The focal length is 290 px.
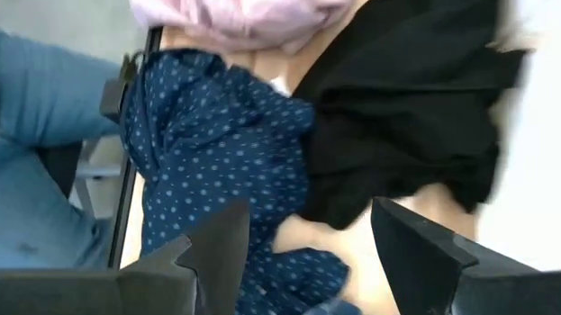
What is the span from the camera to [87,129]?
76.9cm

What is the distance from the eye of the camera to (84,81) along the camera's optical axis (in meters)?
0.719

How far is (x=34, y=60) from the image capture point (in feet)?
2.200

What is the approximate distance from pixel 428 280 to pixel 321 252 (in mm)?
255

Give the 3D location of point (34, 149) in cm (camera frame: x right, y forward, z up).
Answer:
(-62.8, 74.1, 1.9)

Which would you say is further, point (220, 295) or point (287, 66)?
point (287, 66)

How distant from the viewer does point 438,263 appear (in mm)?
65

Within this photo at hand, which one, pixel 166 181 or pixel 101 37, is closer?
pixel 166 181

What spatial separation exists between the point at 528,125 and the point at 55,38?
2.012 m

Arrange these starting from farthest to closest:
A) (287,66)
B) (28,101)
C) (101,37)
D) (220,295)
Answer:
(101,37) > (28,101) > (287,66) > (220,295)

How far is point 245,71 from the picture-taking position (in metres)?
0.346

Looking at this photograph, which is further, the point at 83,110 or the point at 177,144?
the point at 83,110

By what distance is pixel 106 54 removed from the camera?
4.871 feet

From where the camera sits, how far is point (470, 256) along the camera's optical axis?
6.2 cm

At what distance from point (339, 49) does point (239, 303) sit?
31.0 cm

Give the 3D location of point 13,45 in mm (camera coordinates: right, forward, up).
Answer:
(-605, 661, 253)

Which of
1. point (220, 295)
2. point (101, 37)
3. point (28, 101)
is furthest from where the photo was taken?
point (101, 37)

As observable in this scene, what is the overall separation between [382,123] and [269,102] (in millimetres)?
119

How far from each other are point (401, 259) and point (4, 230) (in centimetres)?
79.2

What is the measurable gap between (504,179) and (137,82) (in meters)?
0.394

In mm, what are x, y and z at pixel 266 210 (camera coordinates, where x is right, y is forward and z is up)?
(-13, 279, -50)

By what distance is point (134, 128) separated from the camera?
305 mm

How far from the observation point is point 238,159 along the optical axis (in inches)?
10.71
